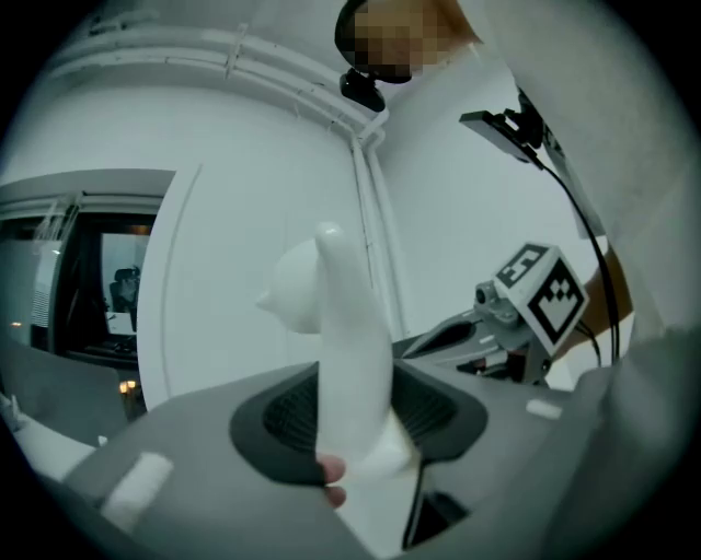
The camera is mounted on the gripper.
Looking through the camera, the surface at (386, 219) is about 118.6 centimeters away.
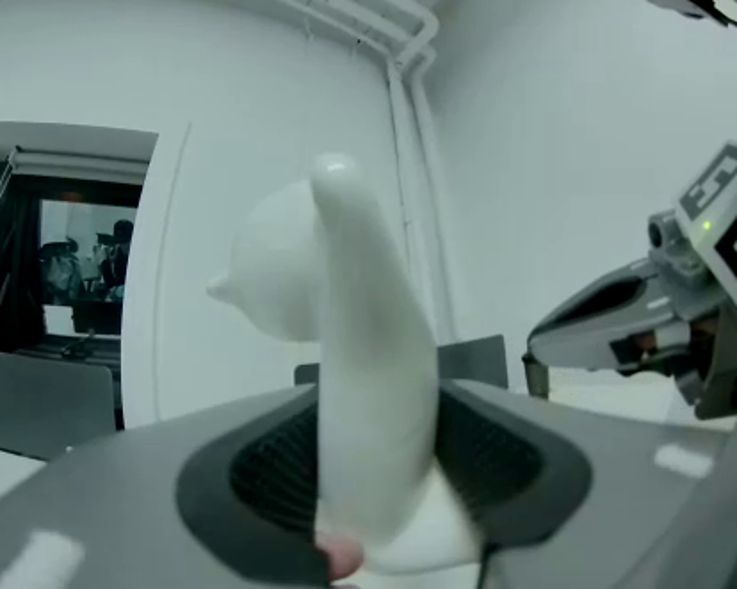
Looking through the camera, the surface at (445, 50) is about 138.0 centimeters away.
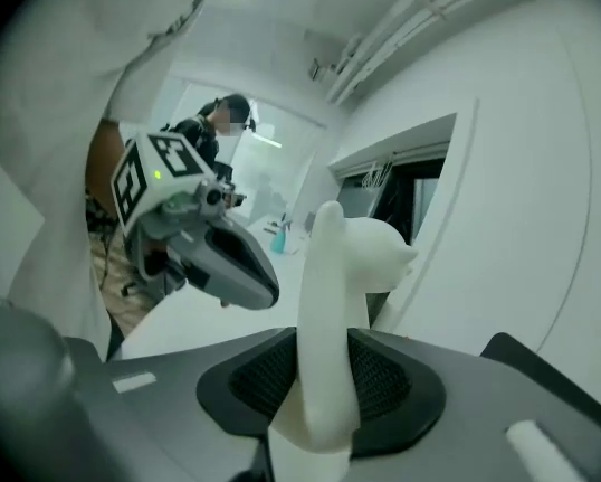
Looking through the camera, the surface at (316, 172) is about 243.1 centimeters away.
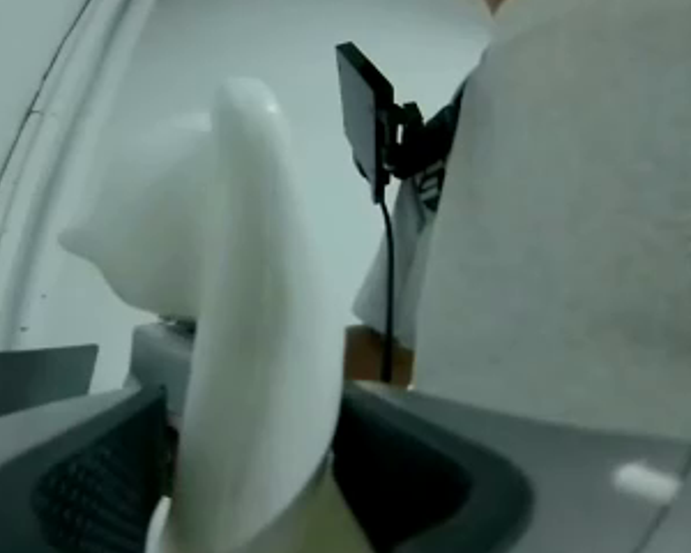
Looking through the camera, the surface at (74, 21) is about 63.2 centimeters away.
